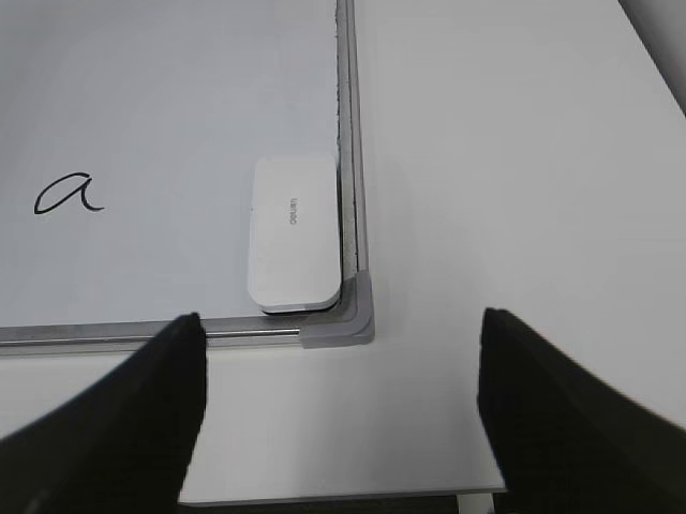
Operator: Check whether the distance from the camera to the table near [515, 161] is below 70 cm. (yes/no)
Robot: yes
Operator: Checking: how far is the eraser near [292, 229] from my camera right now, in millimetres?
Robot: approx. 358 mm
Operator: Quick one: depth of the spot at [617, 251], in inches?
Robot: approx. 14.6 in
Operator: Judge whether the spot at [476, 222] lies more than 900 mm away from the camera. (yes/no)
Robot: no
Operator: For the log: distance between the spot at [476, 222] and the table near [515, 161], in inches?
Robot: approx. 2.8 in
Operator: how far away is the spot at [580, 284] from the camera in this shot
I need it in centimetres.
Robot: approx. 35.8 cm
